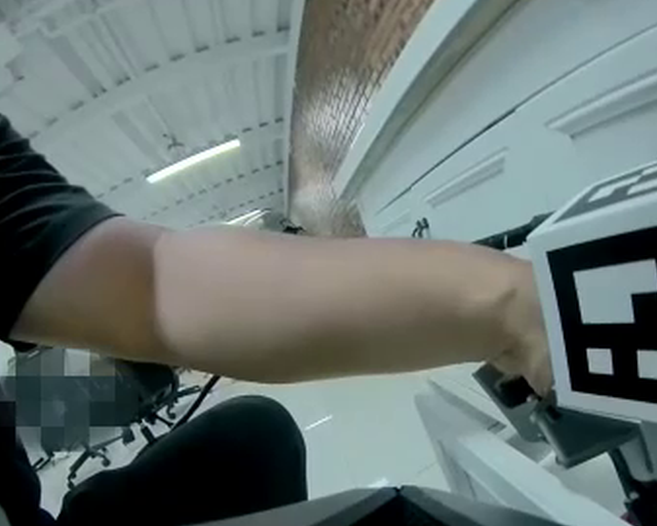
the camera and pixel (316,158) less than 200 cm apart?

no

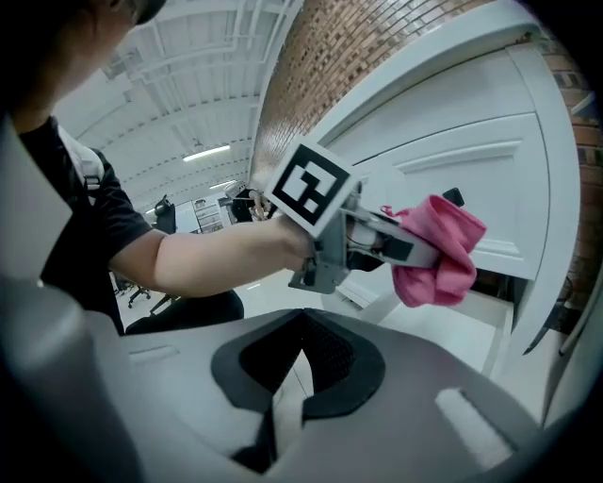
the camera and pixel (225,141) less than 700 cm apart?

yes

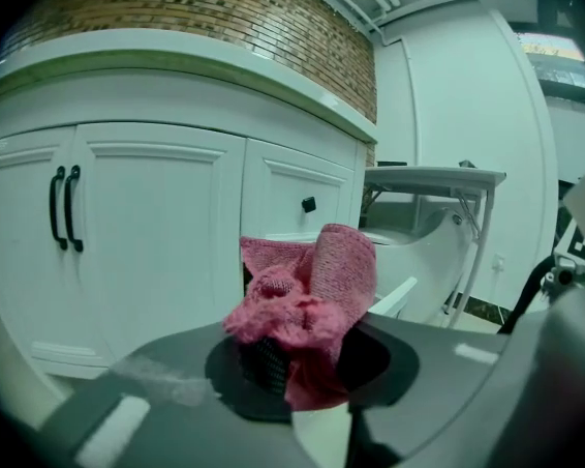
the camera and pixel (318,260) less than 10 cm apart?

yes

